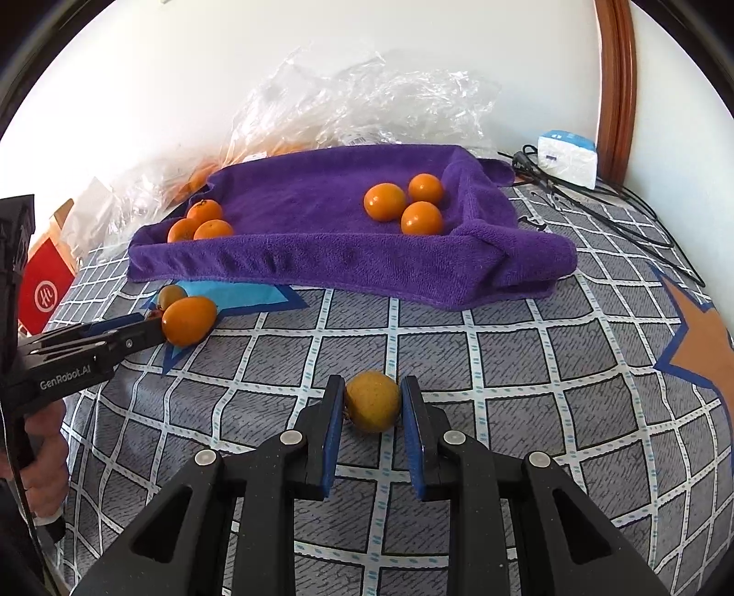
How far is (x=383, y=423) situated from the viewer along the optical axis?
106mm

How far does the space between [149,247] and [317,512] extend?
260mm

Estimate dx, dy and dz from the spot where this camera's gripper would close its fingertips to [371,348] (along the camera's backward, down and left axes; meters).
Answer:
(-0.018, -0.017, 0.002)

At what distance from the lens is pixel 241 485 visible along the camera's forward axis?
0.205 feet

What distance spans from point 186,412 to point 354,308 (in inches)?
4.64

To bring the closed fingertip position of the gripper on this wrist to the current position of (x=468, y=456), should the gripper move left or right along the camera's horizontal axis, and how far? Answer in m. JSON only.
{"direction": "right", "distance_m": 0.025}

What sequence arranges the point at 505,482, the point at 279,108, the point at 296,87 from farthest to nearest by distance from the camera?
the point at 279,108 → the point at 296,87 → the point at 505,482

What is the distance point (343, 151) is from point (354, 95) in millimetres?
145

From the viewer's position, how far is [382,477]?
0.336 feet

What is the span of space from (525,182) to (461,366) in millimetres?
266

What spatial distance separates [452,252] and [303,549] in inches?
6.13

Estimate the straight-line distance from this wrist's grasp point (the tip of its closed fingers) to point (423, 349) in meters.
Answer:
0.033

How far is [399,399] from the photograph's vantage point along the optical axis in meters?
0.111

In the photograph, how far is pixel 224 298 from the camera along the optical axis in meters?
0.191

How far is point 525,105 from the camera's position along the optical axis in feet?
1.103

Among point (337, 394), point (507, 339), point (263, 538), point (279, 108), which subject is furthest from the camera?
point (279, 108)

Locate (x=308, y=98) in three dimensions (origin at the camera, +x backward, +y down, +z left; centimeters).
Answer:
(-34.6, -33.9, 10.1)

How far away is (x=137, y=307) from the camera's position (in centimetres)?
20.1

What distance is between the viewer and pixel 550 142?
0.884ft

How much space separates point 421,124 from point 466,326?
13.48 inches

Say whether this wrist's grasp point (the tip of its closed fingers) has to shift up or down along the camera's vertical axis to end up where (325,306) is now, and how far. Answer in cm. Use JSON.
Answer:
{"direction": "up", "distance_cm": 4.0}

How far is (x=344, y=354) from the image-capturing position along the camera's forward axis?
0.480ft

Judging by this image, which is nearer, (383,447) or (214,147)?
(383,447)

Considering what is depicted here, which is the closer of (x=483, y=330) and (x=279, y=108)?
(x=483, y=330)

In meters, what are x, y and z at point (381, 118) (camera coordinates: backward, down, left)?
(-0.342, -0.280, -0.013)

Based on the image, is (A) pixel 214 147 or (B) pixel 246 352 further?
(A) pixel 214 147

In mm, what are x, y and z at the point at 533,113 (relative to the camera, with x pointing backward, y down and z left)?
(-343, -348, -281)
